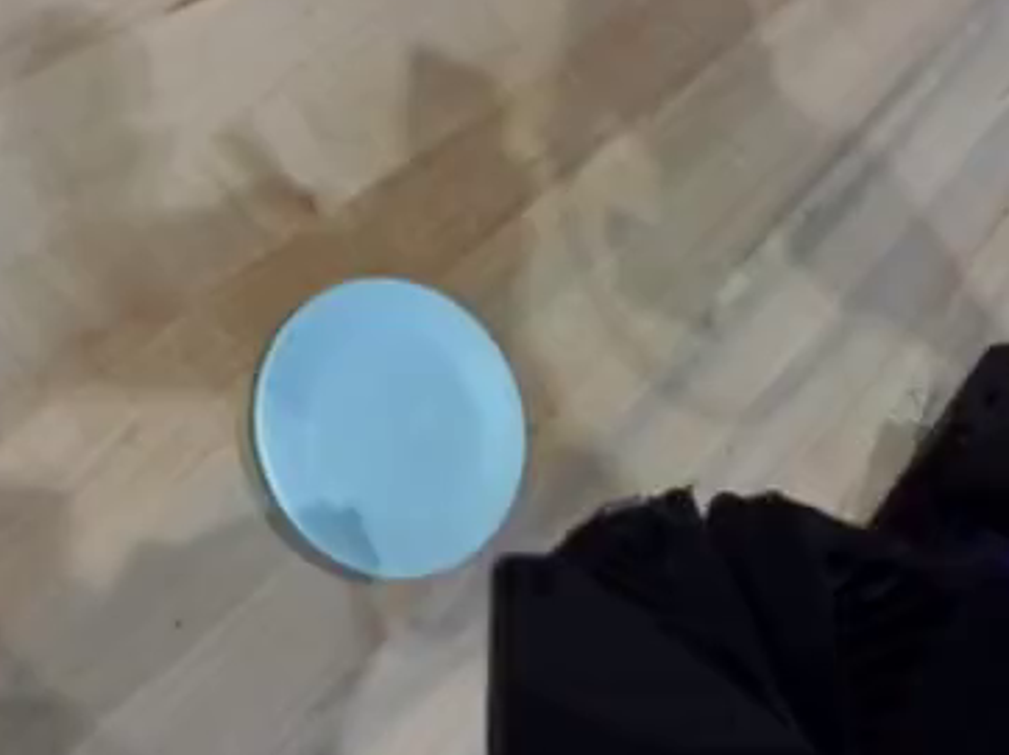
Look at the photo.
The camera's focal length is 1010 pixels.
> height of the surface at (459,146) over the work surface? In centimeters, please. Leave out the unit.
0.0
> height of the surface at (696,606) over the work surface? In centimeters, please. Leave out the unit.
24.4
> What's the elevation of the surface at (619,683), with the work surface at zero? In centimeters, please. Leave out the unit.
25.0
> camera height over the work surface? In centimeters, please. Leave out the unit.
33.9
